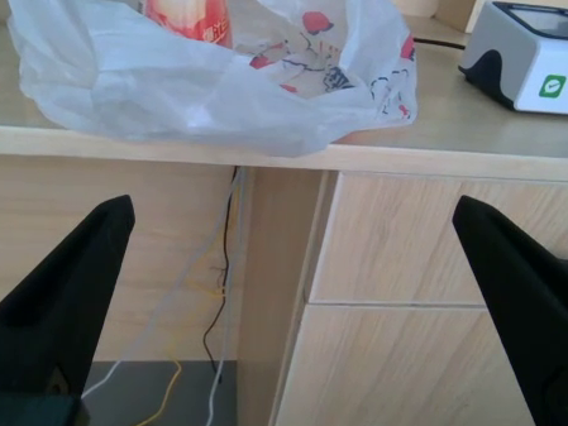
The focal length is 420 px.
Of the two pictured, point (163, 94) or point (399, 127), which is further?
point (399, 127)

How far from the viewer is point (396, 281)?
0.35 m

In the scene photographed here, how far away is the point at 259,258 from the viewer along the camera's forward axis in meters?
0.62

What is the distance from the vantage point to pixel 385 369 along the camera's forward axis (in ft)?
1.41

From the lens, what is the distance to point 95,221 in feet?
0.35

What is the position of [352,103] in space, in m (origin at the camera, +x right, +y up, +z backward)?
(0.039, 0.064, -0.244)

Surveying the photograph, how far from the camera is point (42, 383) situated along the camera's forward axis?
2.82 inches

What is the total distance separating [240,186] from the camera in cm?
78.8

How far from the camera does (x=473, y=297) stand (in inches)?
14.84

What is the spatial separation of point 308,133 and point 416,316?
0.870ft

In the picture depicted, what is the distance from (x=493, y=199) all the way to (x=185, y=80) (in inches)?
9.77

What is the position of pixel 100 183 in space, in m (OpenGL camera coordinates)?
(-0.356, 0.055, -0.774)

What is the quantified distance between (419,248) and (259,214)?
1.129ft

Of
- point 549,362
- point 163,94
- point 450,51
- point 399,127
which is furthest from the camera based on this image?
point 450,51

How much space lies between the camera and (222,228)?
2.803 feet

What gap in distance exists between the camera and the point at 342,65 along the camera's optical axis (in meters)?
0.29

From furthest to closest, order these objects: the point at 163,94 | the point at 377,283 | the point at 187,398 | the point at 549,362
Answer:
the point at 187,398
the point at 377,283
the point at 163,94
the point at 549,362

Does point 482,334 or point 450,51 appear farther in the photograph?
point 450,51

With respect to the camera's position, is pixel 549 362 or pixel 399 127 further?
pixel 399 127

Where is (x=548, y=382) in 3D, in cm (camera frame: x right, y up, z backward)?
(5.6, -3.6, -8.8)

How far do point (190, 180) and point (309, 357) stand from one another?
1.569 ft

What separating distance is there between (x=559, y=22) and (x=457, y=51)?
0.13 meters

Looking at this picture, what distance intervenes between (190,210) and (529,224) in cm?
62.6
